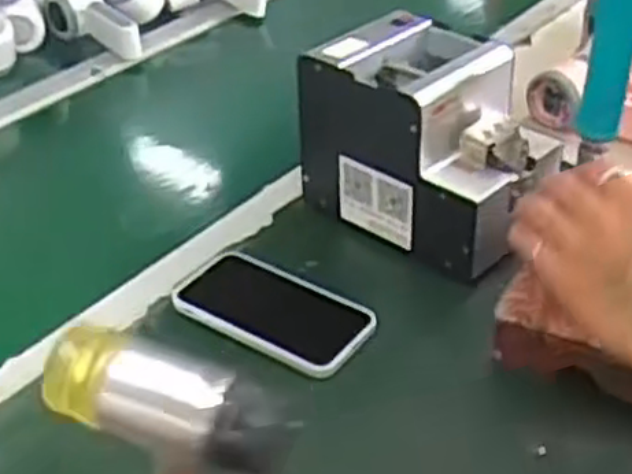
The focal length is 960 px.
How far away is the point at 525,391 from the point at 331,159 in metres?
0.249

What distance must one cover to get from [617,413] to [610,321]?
11.8 centimetres

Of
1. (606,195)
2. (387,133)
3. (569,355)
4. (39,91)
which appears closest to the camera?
(606,195)

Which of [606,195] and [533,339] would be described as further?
[533,339]

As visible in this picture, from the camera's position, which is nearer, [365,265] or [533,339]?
[533,339]

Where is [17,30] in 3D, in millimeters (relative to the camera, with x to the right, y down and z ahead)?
(-341, -236, 1140)

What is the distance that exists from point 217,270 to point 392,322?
14.4 centimetres

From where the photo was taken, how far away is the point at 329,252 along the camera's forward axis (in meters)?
0.796

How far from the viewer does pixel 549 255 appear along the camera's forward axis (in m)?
0.571

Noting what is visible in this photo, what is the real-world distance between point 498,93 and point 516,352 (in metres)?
0.225

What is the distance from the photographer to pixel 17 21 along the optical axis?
1137 millimetres

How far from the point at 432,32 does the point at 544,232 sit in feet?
0.975

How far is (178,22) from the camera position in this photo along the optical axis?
1.212 m

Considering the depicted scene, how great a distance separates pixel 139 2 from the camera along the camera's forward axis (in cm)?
117.6

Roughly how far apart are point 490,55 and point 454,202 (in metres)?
0.132

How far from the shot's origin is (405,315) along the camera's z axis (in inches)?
29.50

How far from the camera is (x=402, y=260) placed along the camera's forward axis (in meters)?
0.773

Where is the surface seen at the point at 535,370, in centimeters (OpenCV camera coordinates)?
(15.6, 9.5, 67.2)

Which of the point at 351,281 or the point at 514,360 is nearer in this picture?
the point at 514,360

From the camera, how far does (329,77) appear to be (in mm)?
750

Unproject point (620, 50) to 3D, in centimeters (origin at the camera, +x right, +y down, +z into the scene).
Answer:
(22.7, -14.0, 70.5)

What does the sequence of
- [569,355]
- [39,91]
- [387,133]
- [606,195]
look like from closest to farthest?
[606,195] < [569,355] < [387,133] < [39,91]

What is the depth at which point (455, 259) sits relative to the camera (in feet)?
2.426
